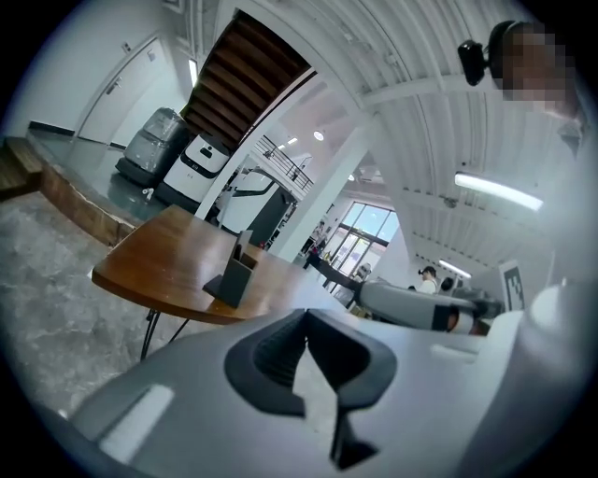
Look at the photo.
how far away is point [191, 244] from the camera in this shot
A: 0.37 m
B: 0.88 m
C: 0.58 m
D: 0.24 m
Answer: A
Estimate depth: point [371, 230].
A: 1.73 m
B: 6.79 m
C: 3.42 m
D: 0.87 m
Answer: B
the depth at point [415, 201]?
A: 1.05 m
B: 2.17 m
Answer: B
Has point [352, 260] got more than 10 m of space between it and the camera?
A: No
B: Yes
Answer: A
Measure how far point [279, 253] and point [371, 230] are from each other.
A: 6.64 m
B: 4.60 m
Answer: A
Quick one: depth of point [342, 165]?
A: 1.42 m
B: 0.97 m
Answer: A
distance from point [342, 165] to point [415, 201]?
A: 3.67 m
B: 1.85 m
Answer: B
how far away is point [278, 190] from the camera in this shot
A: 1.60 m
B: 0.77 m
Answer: A
